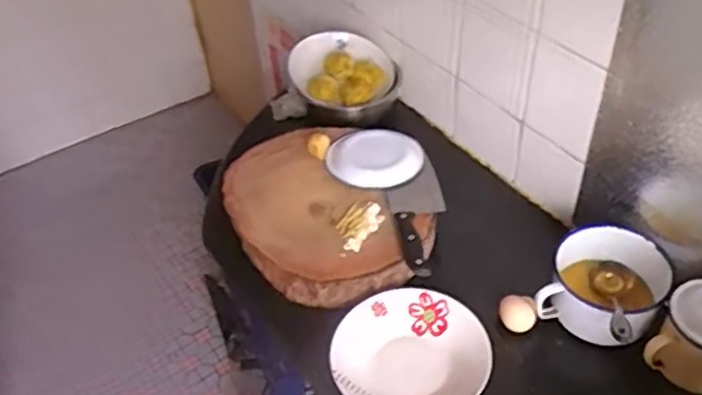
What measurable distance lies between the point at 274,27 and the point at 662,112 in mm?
1083

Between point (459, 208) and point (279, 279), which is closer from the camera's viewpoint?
point (279, 279)

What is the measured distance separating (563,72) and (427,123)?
0.367 m

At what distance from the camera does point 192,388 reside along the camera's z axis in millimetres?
1684

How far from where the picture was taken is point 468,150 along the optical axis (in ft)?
3.732

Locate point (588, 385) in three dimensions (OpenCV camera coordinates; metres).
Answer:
(0.302, 0.238, 0.824)

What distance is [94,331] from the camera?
1.961 metres

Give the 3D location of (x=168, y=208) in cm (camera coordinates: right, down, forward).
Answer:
(-56.0, 3.5, 212.5)

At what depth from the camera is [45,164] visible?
7.713ft

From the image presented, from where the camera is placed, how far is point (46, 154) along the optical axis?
2.401m

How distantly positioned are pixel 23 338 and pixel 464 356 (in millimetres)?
1586

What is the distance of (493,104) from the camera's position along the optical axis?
104.5 centimetres

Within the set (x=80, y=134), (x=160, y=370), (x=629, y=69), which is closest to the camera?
(x=629, y=69)

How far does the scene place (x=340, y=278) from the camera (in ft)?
2.894

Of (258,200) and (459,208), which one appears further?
(459,208)

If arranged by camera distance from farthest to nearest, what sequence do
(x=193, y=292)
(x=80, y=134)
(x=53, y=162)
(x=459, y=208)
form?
(x=80, y=134), (x=53, y=162), (x=193, y=292), (x=459, y=208)

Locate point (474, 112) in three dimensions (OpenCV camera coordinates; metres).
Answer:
(0.204, -0.140, 1.094)

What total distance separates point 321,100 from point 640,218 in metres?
0.537

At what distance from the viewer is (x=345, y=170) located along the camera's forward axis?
100.3 centimetres

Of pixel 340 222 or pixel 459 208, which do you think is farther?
pixel 459 208

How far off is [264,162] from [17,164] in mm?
1610

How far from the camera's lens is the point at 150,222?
212.5 cm

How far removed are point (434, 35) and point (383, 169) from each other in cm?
61.0
